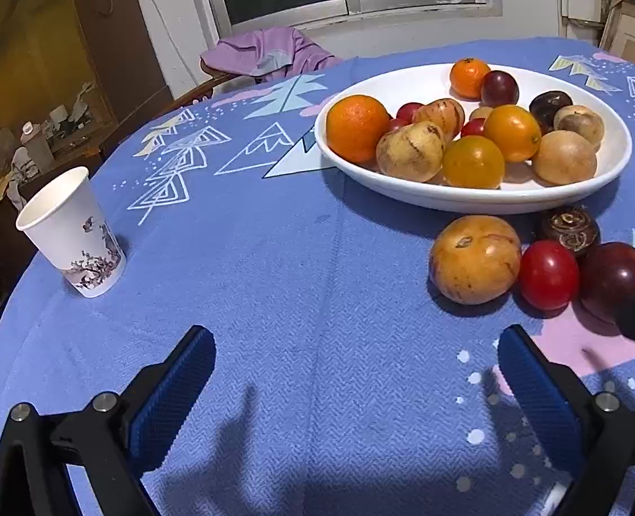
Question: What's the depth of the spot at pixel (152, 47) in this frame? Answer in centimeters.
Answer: Roughly 109.4 centimeters.

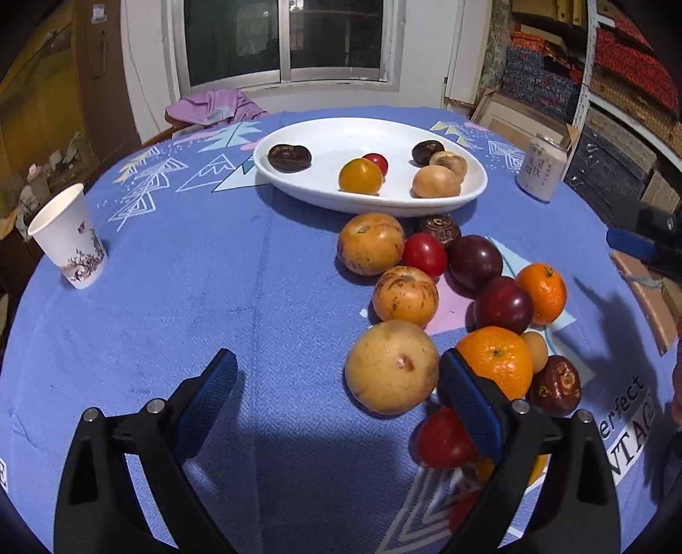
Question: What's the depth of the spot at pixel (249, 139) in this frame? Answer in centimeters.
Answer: Roughly 35.8 centimeters.

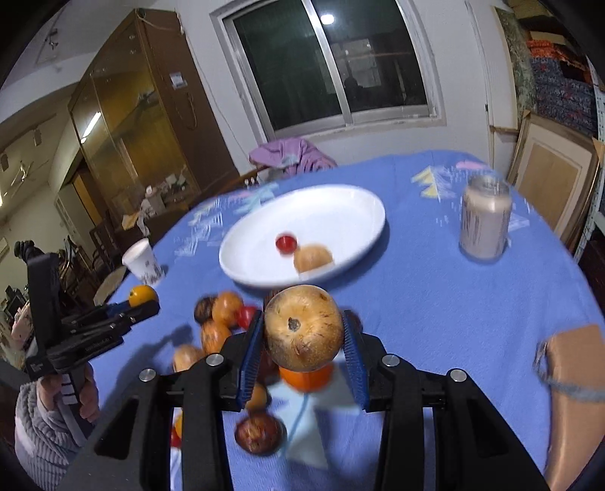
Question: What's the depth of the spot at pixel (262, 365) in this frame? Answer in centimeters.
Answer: Roughly 18.4 centimeters.

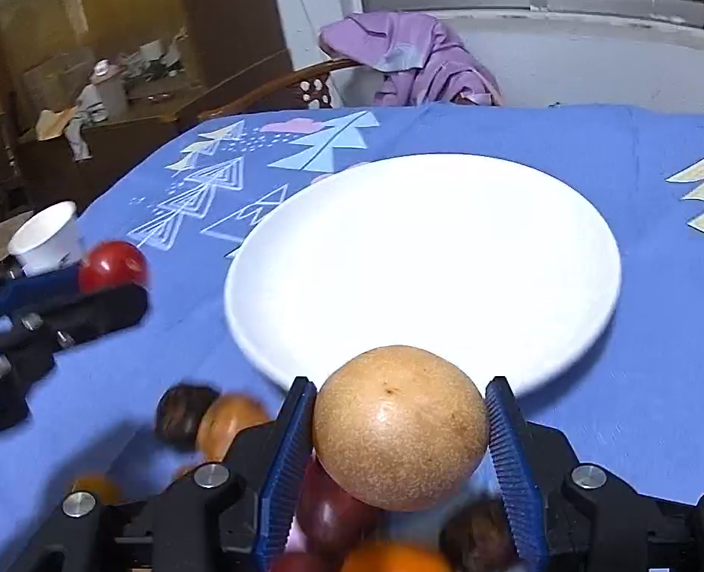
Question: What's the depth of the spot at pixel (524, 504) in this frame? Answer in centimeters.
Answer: Roughly 7.4 centimeters.

